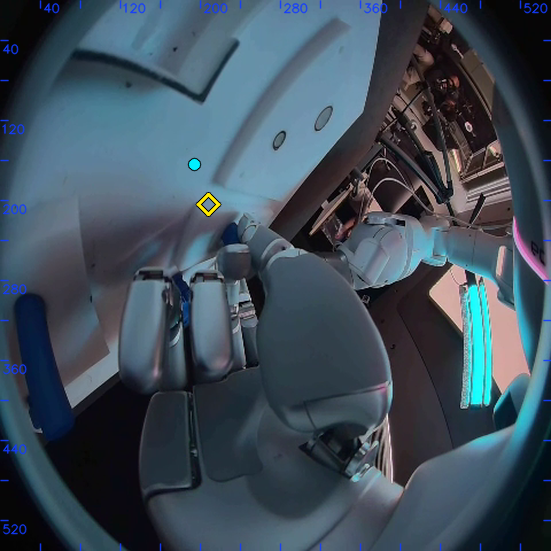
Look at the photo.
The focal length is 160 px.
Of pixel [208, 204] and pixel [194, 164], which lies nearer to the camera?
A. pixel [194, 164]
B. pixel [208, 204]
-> A
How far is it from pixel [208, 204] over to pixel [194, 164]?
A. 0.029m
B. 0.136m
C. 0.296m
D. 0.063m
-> A
